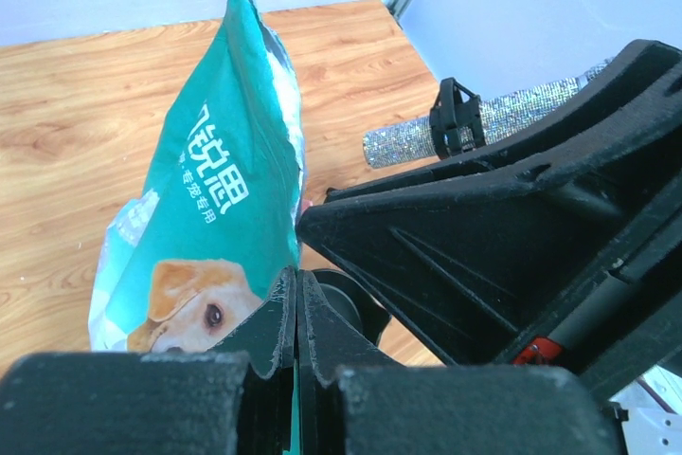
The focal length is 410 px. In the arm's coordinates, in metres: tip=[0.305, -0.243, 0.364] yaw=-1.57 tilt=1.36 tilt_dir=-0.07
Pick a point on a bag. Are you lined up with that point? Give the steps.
Bag: pixel (200, 245)
Spot straight below the gripper: (200, 381)
Gap right in the image ≈ -0.033 m
Gap up in the image ≈ 0.029 m
Image right, in the arm's axes = (cos(yaw), sin(yaw)) = (cos(-1.57), sin(-1.57)) = (0.001, -1.000)
Image up, in the arm's axes = (-sin(yaw), cos(yaw)) = (1.000, 0.001)
Move = gap right · image right + gap up · image up = -0.033 · (0.001, -1.000) + 0.029 · (1.000, 0.001) = (0.029, 0.033) m
New position = tip + move = (0.305, -0.243) + (0.029, 0.033) = (0.334, -0.210) m
Distance to move = √(0.029² + 0.033²) = 0.044 m
Lined up (within 0.02 m)? 0.044 ≥ 0.02, so no
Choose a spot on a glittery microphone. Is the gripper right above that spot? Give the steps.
Glittery microphone: pixel (398, 144)
Spot straight below the gripper: (200, 381)
Gap right in the image ≈ 0.144 m
Gap up in the image ≈ 0.200 m
Image right, in the arm's axes = (cos(yaw), sin(yaw)) = (cos(-1.57), sin(-1.57)) = (0.001, -1.000)
Image up, in the arm's axes = (-sin(yaw), cos(yaw)) = (1.000, 0.001)
Move = gap right · image right + gap up · image up = 0.144 · (0.001, -1.000) + 0.200 · (1.000, 0.001) = (0.200, -0.144) m
New position = tip + move = (0.305, -0.243) + (0.200, -0.144) = (0.505, -0.387) m
Distance to move = √(0.200² + (-0.144)²) = 0.246 m
Lined up (within 0.02 m)? 0.246 ≥ 0.02, so no
